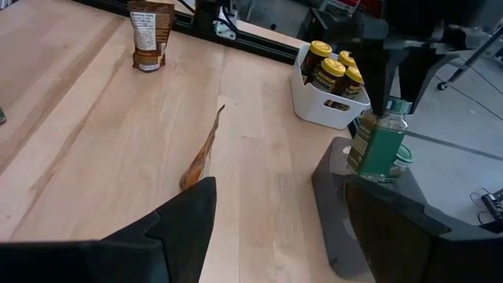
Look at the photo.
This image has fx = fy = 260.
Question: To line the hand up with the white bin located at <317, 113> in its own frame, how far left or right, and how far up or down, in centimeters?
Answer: right 12.1 cm and down 7.2 cm

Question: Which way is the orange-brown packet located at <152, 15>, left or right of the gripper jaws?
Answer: left

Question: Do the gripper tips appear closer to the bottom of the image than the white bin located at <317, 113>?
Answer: yes

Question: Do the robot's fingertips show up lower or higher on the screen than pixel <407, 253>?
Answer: higher

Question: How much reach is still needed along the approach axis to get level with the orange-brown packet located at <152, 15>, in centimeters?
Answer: 37.5 cm

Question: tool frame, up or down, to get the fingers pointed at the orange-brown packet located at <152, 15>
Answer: up

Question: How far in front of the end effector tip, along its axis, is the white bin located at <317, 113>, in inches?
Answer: 16.3 in

